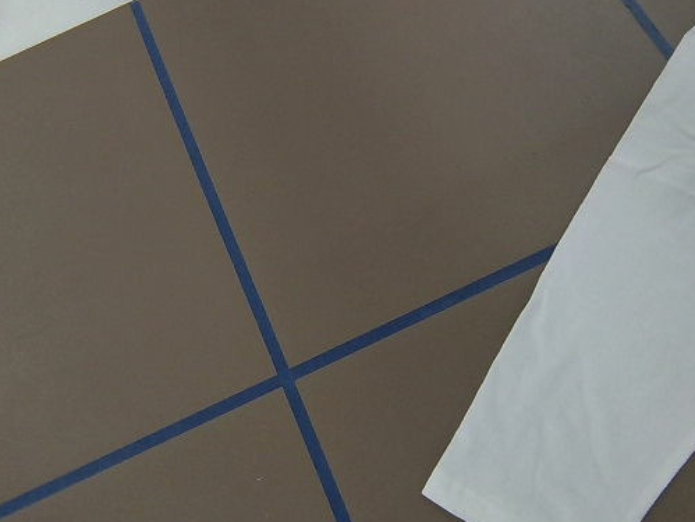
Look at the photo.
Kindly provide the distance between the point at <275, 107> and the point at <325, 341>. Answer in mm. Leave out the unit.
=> 216
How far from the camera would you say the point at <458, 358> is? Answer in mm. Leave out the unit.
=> 491
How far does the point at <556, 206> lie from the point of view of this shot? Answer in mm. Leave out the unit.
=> 517
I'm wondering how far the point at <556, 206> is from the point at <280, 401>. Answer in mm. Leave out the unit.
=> 265
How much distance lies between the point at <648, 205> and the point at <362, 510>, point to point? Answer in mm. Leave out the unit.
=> 318
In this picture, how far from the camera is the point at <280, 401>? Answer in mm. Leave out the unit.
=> 497
